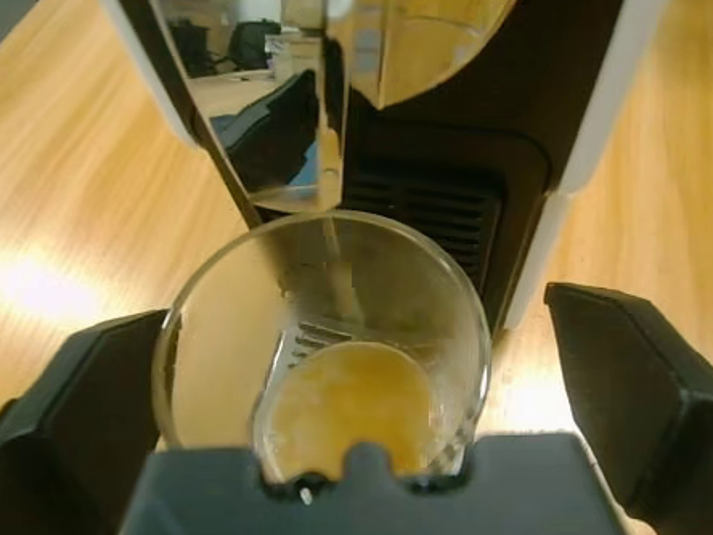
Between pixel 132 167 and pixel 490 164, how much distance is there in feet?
0.846

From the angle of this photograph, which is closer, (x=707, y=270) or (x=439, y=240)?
(x=439, y=240)

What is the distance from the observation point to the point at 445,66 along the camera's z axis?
80mm

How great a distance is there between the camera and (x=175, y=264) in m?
0.257

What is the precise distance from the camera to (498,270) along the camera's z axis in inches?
5.45

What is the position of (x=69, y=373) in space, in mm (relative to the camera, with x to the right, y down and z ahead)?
(-48, 18, 79)

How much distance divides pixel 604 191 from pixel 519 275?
0.421 ft

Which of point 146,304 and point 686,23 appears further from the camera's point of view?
point 686,23

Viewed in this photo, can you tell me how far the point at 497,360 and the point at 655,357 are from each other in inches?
5.14

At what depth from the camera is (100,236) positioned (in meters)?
0.274

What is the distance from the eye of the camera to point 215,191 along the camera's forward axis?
28.3 centimetres

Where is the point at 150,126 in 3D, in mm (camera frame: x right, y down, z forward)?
(-131, -88, 322)

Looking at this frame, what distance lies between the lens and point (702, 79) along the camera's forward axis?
287mm

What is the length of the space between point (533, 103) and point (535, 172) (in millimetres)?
17

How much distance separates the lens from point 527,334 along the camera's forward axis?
210 millimetres

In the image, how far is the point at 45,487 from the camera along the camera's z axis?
0.232 feet

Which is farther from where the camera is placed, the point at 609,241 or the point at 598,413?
the point at 609,241

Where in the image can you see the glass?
(320, 330)
